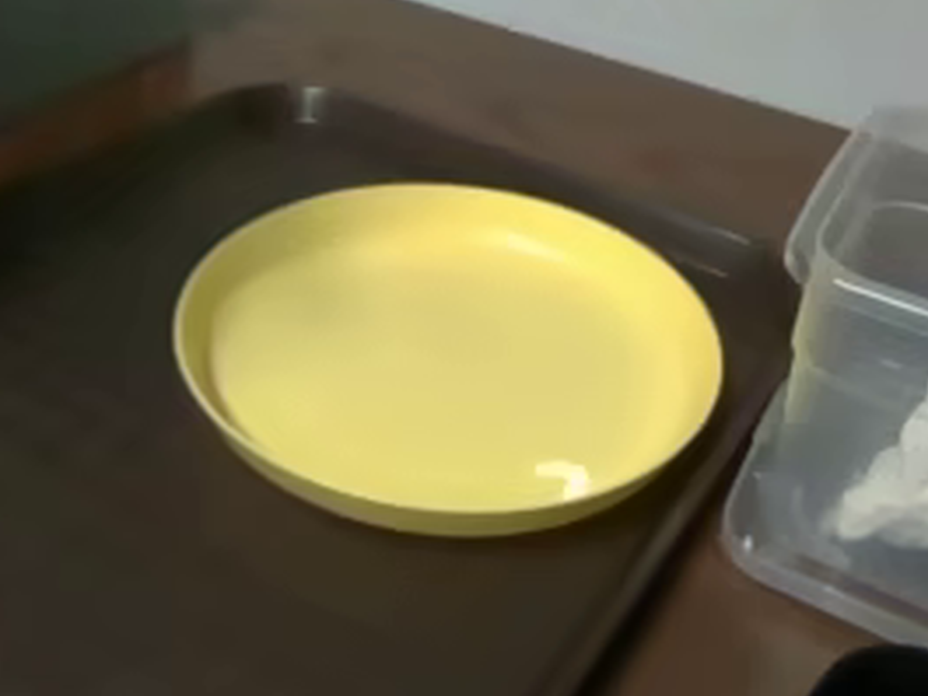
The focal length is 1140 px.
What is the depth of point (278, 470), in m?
0.334
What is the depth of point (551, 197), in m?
0.500
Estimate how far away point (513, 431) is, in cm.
36.7
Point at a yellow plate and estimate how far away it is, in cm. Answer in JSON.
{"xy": [449, 354], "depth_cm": 39.9}
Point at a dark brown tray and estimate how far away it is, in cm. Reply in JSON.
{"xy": [285, 673], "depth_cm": 28.5}
